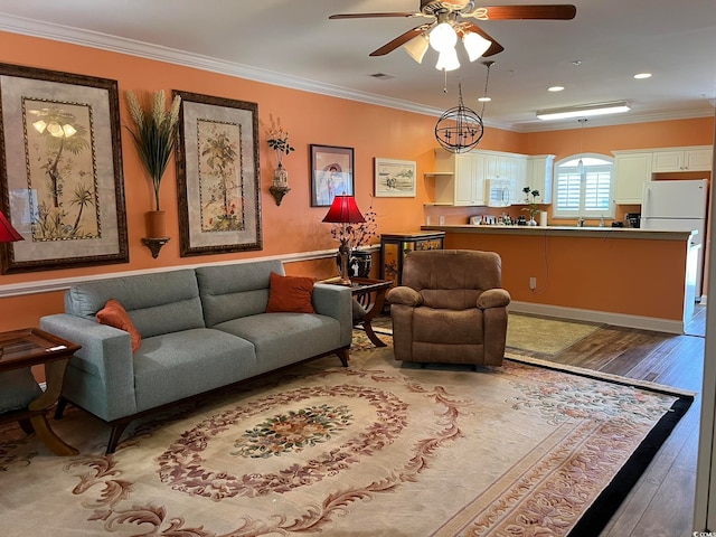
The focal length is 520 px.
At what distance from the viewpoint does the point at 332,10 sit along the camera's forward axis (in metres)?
3.30

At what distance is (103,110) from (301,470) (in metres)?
2.97

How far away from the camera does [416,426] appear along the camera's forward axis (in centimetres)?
324

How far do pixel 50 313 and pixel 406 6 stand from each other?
321 centimetres

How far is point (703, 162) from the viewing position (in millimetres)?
7051

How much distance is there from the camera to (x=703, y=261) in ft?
24.7

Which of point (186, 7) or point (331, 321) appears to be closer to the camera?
point (186, 7)

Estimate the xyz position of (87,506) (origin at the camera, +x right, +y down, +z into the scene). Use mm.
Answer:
(-1266, 1114, 2430)

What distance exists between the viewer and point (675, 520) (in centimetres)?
230

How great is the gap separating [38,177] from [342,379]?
2619mm

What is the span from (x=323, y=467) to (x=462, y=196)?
5.21 m

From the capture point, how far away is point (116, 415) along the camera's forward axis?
2924 millimetres

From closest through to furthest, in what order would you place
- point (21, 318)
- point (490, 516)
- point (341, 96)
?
1. point (490, 516)
2. point (21, 318)
3. point (341, 96)

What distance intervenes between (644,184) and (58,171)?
286 inches

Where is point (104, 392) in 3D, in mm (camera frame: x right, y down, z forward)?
(-1410, 688, 2887)

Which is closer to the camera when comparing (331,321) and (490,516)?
(490,516)

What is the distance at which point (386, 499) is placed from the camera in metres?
2.46

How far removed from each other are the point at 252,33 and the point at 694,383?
13.9 feet

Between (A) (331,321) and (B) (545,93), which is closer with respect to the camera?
(A) (331,321)

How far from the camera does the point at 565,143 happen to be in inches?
336

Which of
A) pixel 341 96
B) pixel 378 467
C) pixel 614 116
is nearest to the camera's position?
pixel 378 467

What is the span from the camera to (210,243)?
15.2 ft

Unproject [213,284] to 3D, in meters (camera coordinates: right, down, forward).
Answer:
(-1.17, 0.13, 4.17)
